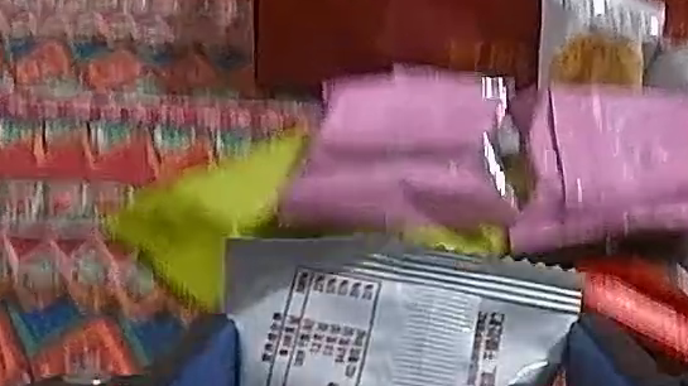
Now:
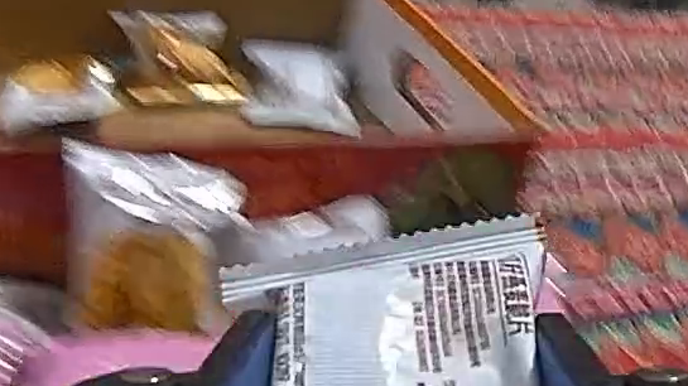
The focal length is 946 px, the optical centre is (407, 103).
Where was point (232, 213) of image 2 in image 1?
[661, 35]
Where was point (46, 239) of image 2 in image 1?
[502, 49]
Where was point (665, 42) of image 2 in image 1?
out of view
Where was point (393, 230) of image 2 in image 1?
out of view
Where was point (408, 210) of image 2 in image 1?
out of view
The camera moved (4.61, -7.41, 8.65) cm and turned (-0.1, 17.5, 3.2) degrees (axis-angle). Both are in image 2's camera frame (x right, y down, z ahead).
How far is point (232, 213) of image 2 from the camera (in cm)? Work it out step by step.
In image 1: (661, 35)
Lens distortion: too large to triangulate
Depth ≈ 34.5 cm
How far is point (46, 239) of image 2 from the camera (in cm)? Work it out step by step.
In image 1: (502, 49)
Lens distortion: too large to triangulate
Depth ≈ 33.0 cm
